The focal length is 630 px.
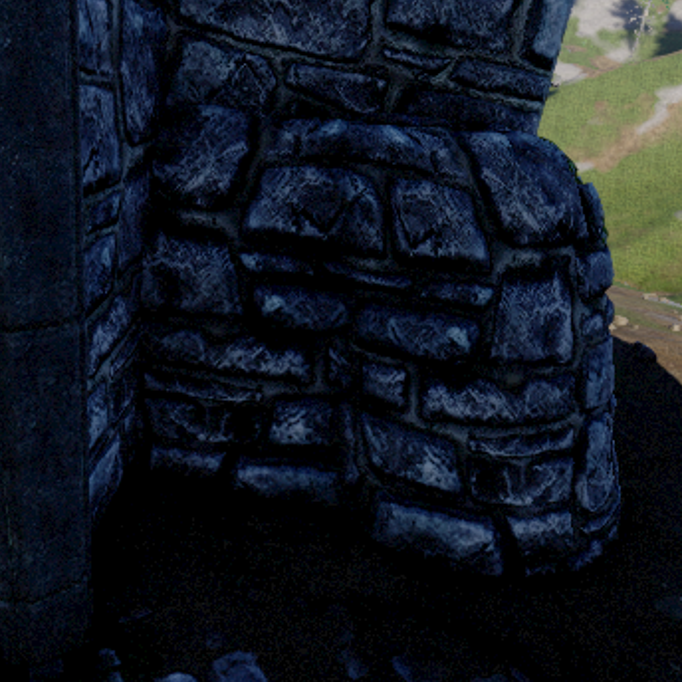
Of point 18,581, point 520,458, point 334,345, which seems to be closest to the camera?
point 18,581

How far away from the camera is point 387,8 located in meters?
4.44

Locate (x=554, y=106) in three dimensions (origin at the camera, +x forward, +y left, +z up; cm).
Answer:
(7026, -2253, 2416)

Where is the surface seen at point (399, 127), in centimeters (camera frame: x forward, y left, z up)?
(443, -39, 138)

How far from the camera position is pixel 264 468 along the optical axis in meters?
4.66

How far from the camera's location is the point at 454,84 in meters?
4.60

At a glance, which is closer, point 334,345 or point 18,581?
point 18,581

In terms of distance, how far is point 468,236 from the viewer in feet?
13.3

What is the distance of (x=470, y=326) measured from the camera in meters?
4.08

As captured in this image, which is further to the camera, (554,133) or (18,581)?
(554,133)

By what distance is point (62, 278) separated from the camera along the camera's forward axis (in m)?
2.46

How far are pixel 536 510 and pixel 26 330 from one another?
3.35 m

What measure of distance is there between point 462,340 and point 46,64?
8.87ft

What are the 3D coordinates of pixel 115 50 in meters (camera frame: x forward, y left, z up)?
(3.50, 1.15, 1.46)

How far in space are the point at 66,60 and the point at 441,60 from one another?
2928 millimetres

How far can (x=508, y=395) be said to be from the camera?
13.6 ft

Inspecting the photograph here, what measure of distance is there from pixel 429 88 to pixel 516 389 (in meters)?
2.16

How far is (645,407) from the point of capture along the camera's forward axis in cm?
766

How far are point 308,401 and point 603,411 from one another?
2.19m

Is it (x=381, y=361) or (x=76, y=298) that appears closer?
(x=76, y=298)

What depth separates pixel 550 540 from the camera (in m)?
4.31

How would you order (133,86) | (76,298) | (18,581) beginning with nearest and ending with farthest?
(76,298) → (18,581) → (133,86)

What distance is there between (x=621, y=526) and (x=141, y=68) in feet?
15.8
